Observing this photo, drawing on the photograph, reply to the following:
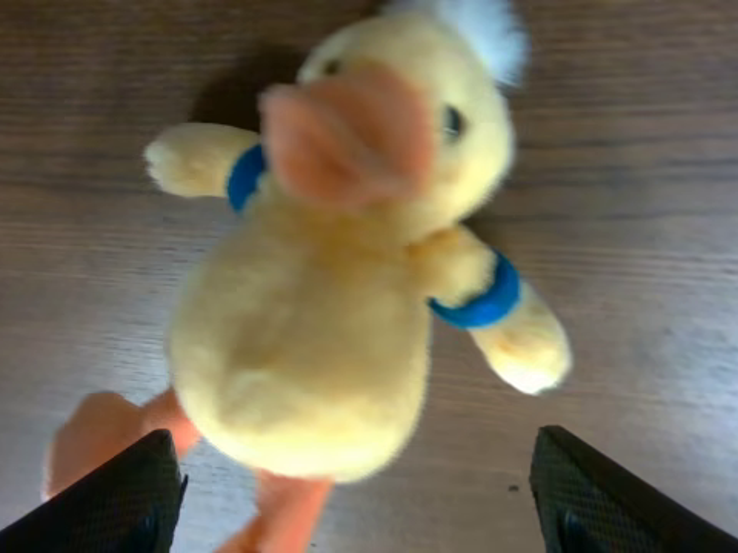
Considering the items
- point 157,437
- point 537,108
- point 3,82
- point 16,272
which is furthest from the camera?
point 16,272

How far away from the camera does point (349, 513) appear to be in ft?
0.73

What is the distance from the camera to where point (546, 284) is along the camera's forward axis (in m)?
0.15

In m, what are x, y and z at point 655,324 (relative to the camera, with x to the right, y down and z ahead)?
(0.088, 0.015, 0.154)

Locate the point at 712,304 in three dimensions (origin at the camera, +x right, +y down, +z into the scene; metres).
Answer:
(0.102, 0.008, 0.148)

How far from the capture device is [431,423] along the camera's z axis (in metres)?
0.19

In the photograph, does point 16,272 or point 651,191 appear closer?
point 651,191

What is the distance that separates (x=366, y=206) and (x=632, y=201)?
0.272 feet

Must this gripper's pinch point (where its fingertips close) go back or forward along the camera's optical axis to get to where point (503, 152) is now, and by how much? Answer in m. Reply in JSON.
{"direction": "forward", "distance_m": 0.021}

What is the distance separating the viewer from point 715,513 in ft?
0.60

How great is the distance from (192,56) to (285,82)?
0.03m

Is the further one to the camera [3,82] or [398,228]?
[3,82]

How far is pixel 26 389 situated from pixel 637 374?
0.837 ft

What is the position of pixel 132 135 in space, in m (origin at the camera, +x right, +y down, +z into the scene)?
(-0.076, -0.045, 0.160)

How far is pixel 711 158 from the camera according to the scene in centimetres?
13.1

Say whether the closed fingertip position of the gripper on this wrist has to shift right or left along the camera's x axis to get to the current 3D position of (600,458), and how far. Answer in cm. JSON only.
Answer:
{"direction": "right", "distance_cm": 3.8}

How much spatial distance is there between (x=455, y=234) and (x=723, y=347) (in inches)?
3.92

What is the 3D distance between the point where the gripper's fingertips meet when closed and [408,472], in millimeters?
119

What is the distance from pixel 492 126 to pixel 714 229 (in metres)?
0.08

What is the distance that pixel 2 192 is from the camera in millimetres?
180

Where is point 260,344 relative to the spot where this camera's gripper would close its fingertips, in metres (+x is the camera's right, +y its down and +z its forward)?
(-0.020, -0.020, 0.008)

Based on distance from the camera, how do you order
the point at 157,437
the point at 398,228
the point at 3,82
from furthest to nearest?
the point at 3,82 → the point at 398,228 → the point at 157,437

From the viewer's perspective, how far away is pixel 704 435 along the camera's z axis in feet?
0.55

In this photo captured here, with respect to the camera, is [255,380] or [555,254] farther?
[555,254]

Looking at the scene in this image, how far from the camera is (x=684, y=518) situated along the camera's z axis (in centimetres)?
6.1

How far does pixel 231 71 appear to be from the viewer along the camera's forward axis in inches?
5.69

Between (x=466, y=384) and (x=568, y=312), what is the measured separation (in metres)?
0.04
